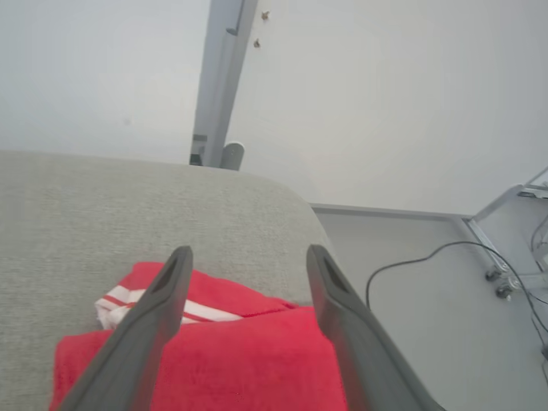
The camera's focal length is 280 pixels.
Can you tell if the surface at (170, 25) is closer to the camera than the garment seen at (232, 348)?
No
